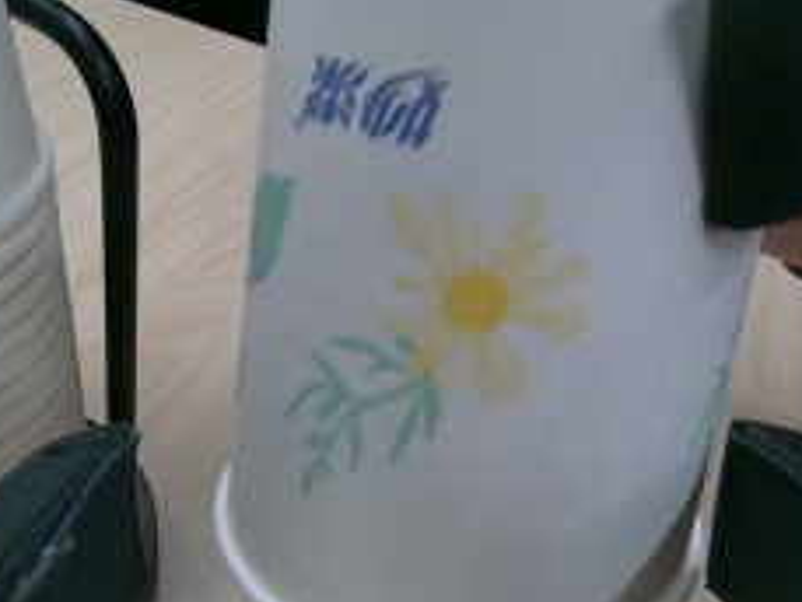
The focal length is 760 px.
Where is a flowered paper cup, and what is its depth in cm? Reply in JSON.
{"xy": [495, 302], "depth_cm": 7.0}
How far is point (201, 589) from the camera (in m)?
0.201
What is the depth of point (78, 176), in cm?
34.5
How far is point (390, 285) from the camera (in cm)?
7.2
